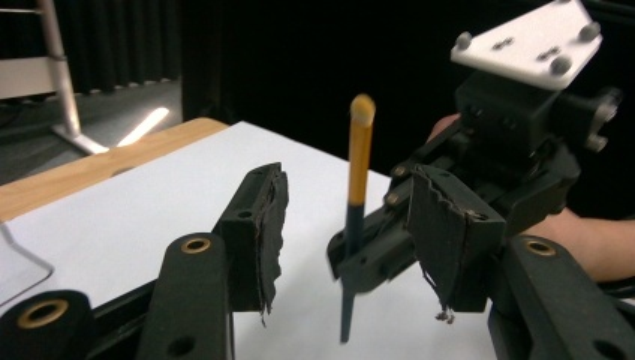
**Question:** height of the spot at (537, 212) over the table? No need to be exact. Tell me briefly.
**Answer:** Its height is 20 centimeters.

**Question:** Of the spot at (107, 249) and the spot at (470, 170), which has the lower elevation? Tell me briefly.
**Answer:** It's the spot at (107, 249).

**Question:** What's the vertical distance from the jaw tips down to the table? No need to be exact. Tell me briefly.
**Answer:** I'd estimate 21 centimeters.

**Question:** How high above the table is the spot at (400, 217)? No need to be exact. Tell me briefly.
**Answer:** It's 18 centimeters up.

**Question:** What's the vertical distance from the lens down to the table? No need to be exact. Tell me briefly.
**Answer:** The camera is at 27 centimeters.

